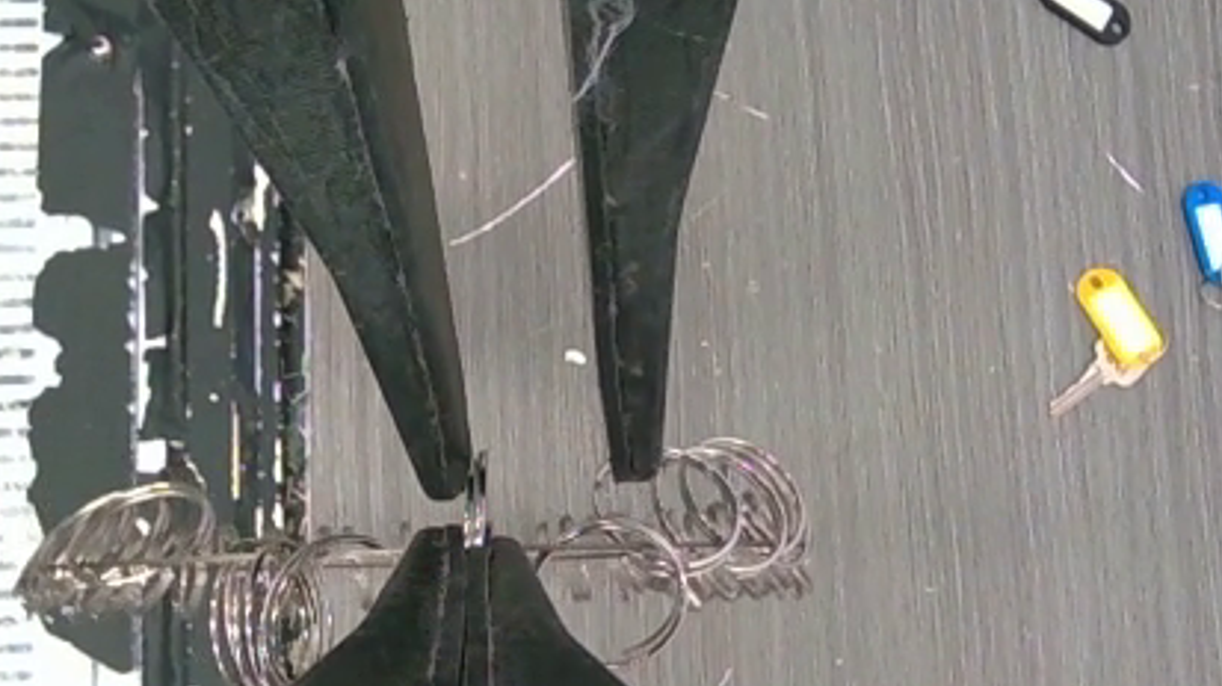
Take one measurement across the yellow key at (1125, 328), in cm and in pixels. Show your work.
Actual span ≈ 4.8 cm
Endpoints: (1093, 270), (1146, 366)
Apparent span = √((1146 − 1093)² + (366 − 270)²) = 110 px
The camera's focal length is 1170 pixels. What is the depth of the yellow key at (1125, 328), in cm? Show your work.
Distance from the camera = focal length × actual span / apparent span = 1170 × 4.8 / 110 = 51.1 cm
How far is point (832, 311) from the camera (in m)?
0.51
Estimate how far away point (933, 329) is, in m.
0.52
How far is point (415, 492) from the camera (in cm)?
49.1
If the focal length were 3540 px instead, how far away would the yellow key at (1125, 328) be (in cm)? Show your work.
Distance from the camera = focal length × actual span / apparent span = 3540 × 4.8 / 110 = 154.5 cm
